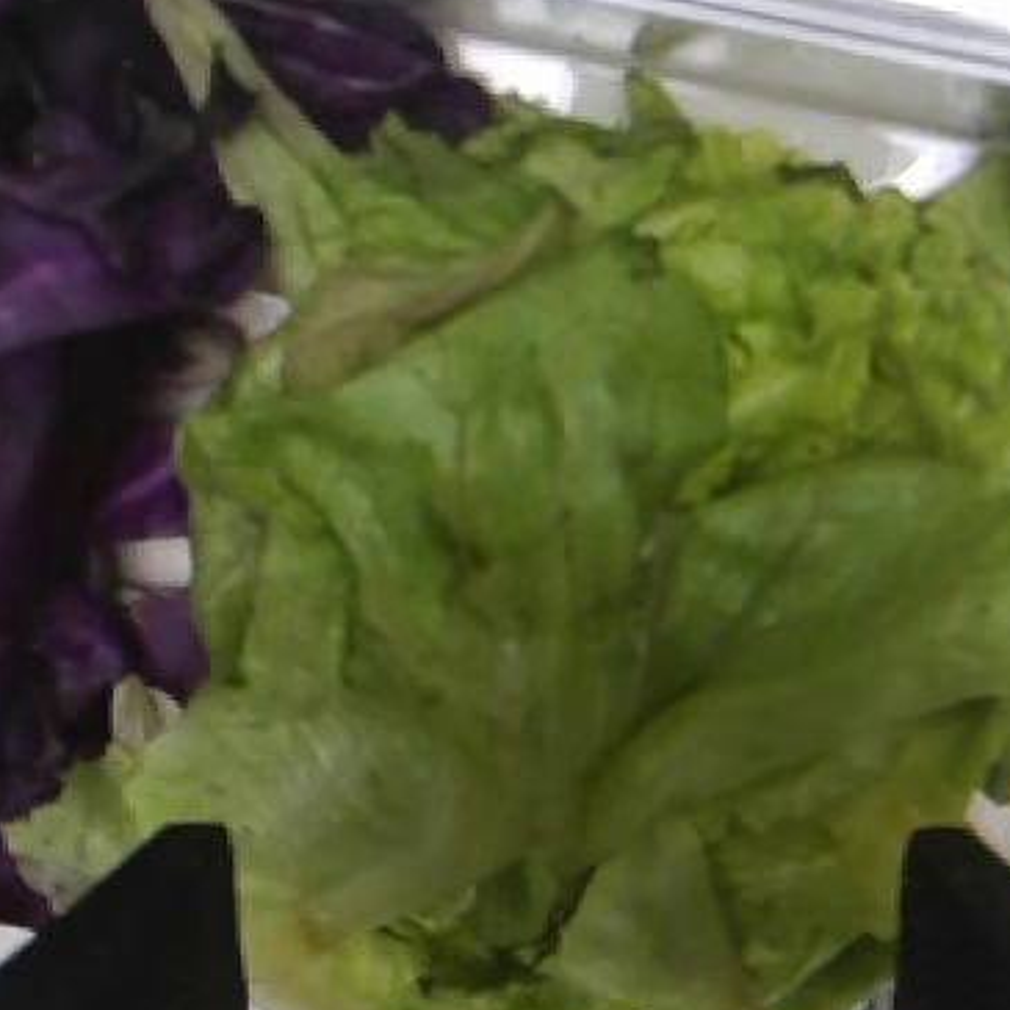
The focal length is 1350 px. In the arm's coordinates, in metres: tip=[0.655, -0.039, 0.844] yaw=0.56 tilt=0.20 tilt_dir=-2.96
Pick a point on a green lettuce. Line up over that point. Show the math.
Green lettuce: pixel (654, 482)
Spot straight below the gripper: (617, 783)
Gap right in the picture ≈ 0.002 m
Gap up in the picture ≈ 0.033 m
Picture right, in the arm's axes = (cos(yaw), sin(yaw)) = (cos(0.56), sin(0.56)) = (0.847, 0.531)
Picture up, in the arm's axes = (-sin(yaw), cos(yaw)) = (-0.531, 0.847)
Move = gap right · picture right + gap up · picture up = 0.002 · (0.847, 0.531) + 0.033 · (-0.531, 0.847) = (-0.016, 0.029) m
New position = tip + move = (0.655, -0.039) + (-0.016, 0.029) = (0.639, -0.010) m
Length of the move = √((-0.016)² + 0.029²) = 0.033 m
Lined up before the move (within 0.02 m)? 0.033 ≥ 0.02, so no
